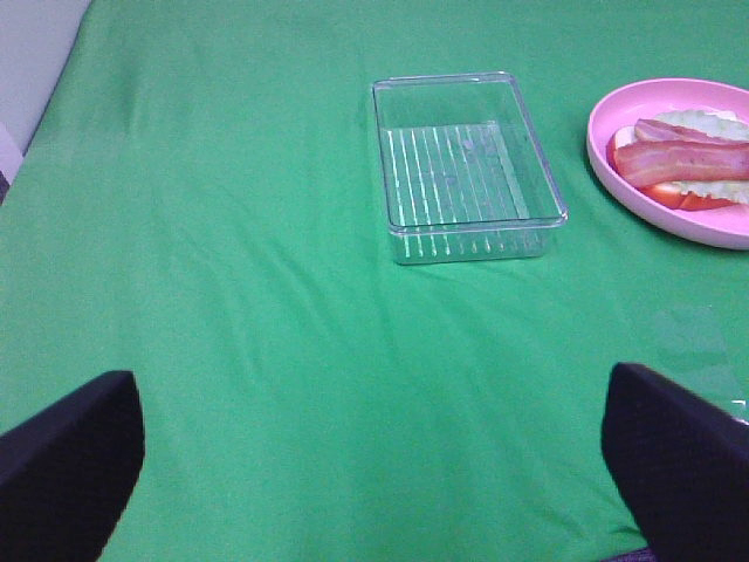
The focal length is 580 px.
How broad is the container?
14.2cm.
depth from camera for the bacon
49.2cm.
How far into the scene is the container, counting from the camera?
46.1cm.
